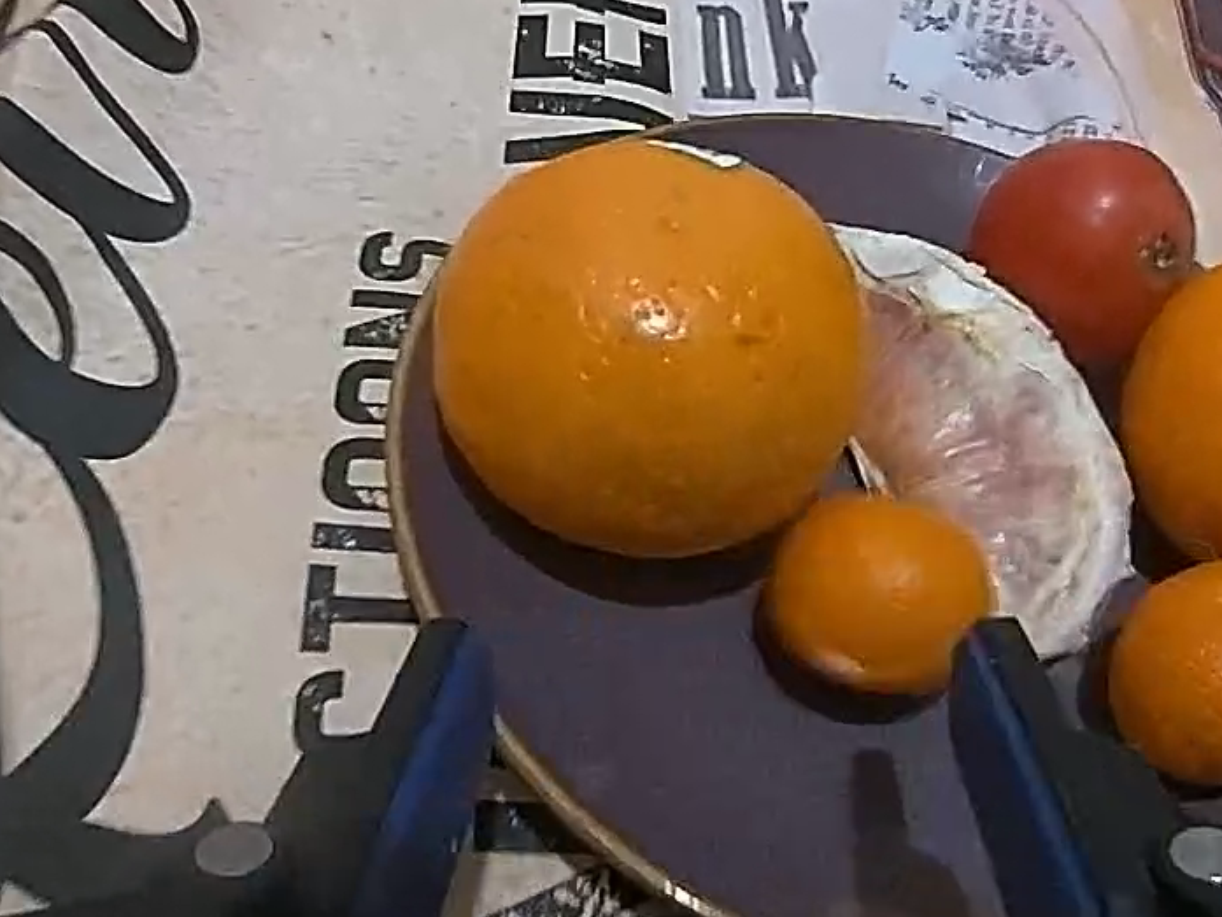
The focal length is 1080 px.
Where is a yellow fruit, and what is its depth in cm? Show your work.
Position in the image: (640, 319)
Endpoints: (433, 347), (861, 347)
Apparent size = 861 - 433 = 428 px
Physical size ≈ 6.2 cm
Distance = focal length × physical size / apparent size = 1080 × 6.2 / 428 = 15.6 cm
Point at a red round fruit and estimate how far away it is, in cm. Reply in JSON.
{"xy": [1079, 232], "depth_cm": 20.1}
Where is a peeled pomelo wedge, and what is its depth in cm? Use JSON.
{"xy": [972, 421], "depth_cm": 18.9}
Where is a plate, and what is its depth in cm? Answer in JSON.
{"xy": [796, 817], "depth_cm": 14.5}
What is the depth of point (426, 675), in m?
0.105
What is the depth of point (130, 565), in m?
0.156
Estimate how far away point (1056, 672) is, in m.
0.176
